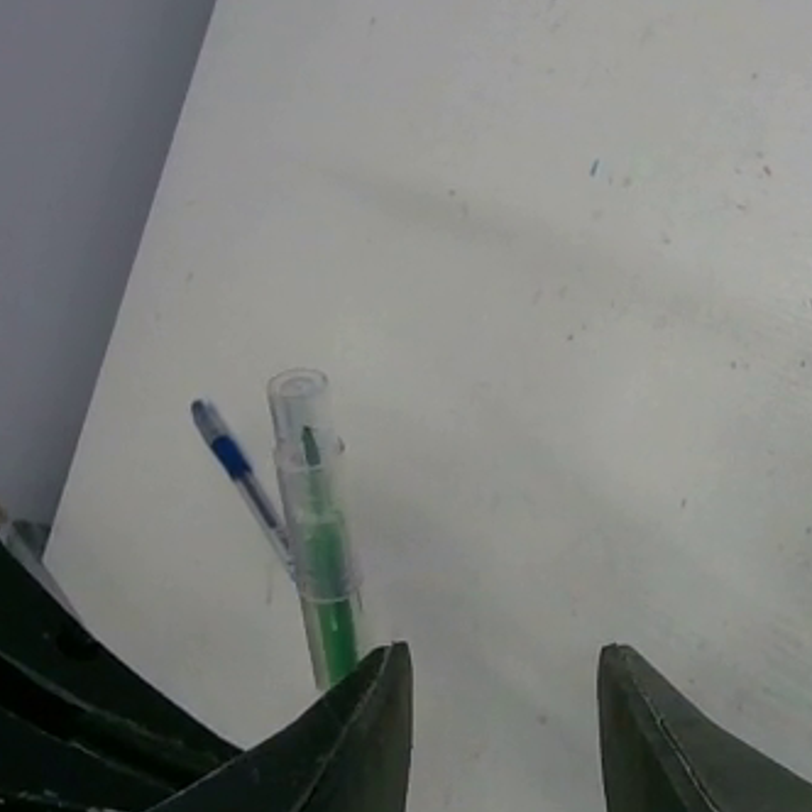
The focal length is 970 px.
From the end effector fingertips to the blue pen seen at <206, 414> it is 16.5 inches.
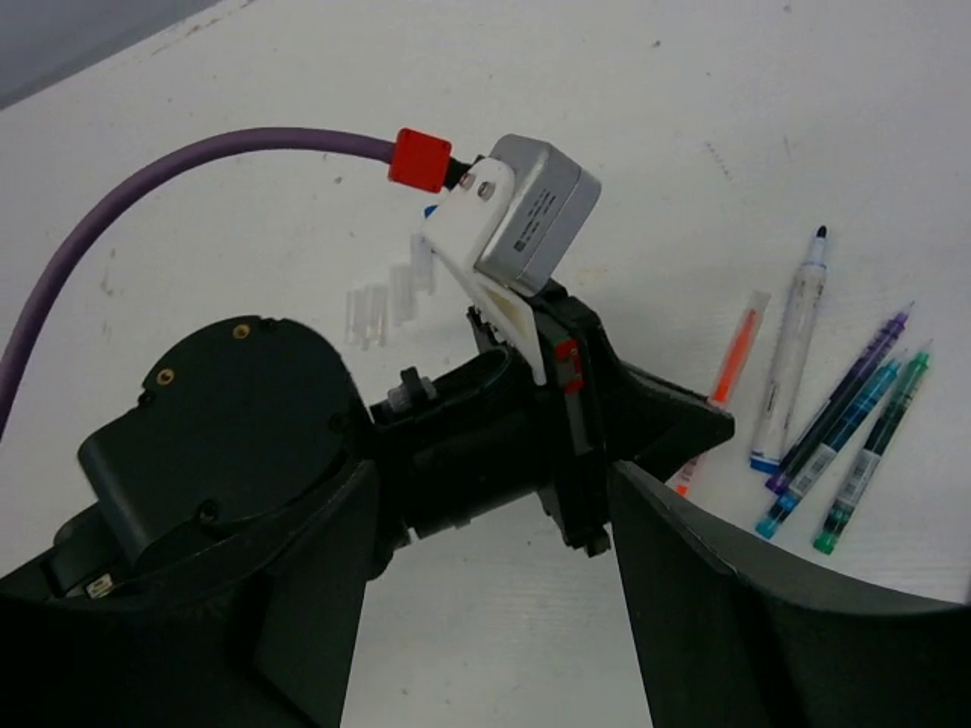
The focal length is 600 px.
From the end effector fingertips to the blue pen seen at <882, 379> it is 10.0 inches.
